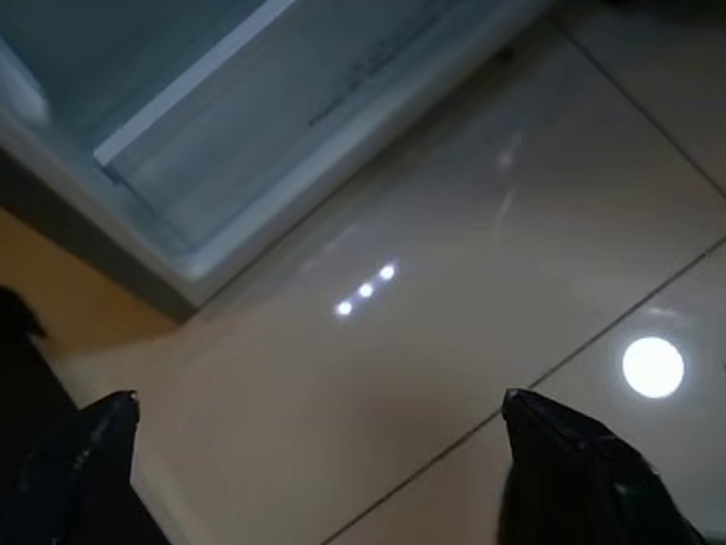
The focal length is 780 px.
How far does the surface at x=260, y=241 lie from the point of view of this shot?
[1] 0.320 m
[2] 0.158 m
[3] 0.647 m
[4] 1.310 m
=> [3] 0.647 m
I'd like the distance from the camera to the surface at x=367, y=523.
[1] 0.673 m
[2] 2.189 m
[3] 1.477 m
[4] 0.997 m
=> [1] 0.673 m
Which of the two, the surface at x=537, y=457 or the surface at x=604, y=52, is further from the camera?
[1] the surface at x=604, y=52
[2] the surface at x=537, y=457
=> [1] the surface at x=604, y=52
For this image, determine the depth of the surface at x=298, y=207.
[1] 0.644 m
[2] 1.048 m
[3] 0.396 m
=> [1] 0.644 m
what is distance of the surface at x=444, y=373 to the camera
[1] 0.696 m
[2] 1.472 m
[3] 1.012 m
=> [1] 0.696 m
What distance separates the surface at x=442, y=197 from the camera?
[1] 1.174 m
[2] 0.726 m
=> [2] 0.726 m
